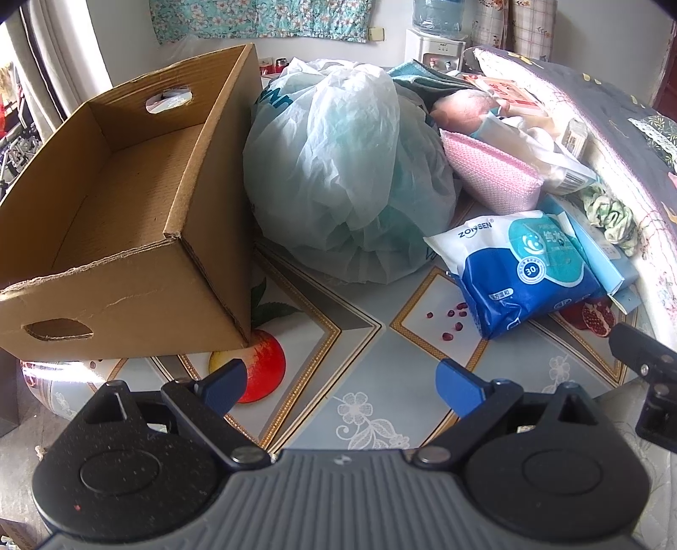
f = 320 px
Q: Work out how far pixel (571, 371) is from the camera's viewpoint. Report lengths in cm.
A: about 19.6 cm
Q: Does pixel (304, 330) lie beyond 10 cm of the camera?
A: yes
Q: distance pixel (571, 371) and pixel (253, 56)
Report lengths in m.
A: about 0.482 m
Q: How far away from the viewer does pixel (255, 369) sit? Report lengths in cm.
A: about 20.9 cm
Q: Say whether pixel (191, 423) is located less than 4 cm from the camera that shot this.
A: no
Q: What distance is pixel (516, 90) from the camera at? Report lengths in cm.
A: about 36.0 cm
